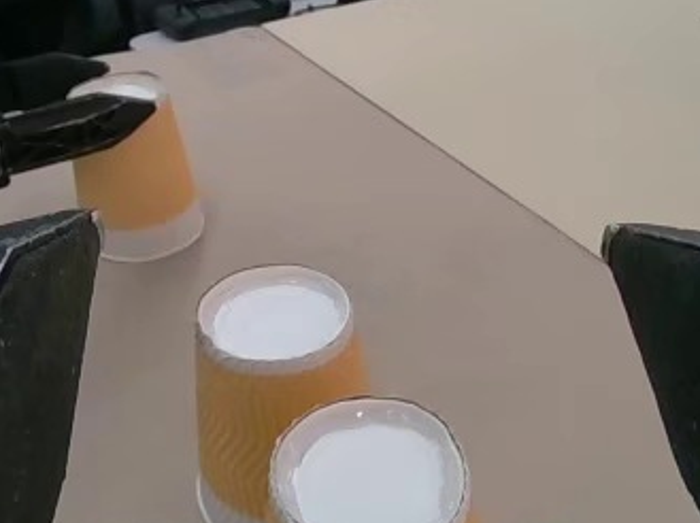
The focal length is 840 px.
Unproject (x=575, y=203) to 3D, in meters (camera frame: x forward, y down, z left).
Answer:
(0.472, -0.033, -0.124)

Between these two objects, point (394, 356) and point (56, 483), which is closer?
point (56, 483)

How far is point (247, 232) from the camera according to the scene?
1.501ft

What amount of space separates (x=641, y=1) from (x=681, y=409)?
73.3 centimetres

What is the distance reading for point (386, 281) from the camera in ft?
1.38

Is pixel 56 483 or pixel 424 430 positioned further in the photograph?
pixel 424 430

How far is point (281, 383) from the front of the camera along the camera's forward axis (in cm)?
25.8

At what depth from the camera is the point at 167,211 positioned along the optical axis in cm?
43.1

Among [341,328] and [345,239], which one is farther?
[345,239]

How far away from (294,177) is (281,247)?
0.08m

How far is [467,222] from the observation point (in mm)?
460

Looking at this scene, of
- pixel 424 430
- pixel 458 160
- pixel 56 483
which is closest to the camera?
pixel 56 483

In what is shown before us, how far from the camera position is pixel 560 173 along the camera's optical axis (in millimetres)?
500

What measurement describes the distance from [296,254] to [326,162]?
10.2 cm

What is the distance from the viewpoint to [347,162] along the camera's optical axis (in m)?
0.52

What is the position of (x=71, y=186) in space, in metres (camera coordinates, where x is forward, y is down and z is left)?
(0.507, -0.047, 0.171)

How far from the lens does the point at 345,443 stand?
0.748 feet

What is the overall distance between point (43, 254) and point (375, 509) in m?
0.15

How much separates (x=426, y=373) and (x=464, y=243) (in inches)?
4.04

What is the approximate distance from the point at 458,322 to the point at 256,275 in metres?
0.13

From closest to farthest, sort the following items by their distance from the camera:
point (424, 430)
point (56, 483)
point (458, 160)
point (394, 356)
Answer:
1. point (56, 483)
2. point (424, 430)
3. point (394, 356)
4. point (458, 160)

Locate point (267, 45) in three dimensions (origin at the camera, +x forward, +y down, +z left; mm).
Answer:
(703, -184, 70)

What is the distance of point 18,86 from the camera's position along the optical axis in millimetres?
390
